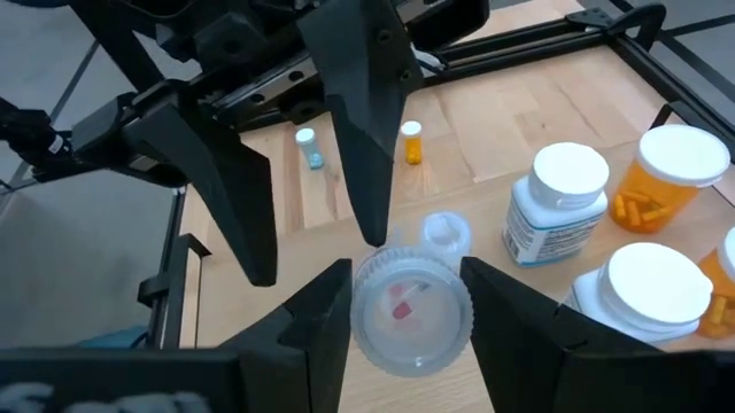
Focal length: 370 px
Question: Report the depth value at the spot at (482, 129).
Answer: 541 millimetres

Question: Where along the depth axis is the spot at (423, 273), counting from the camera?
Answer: 94 millimetres

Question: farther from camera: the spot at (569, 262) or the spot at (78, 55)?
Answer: the spot at (78, 55)

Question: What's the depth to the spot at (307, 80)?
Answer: 163 millimetres

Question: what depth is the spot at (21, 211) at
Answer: 1820 millimetres

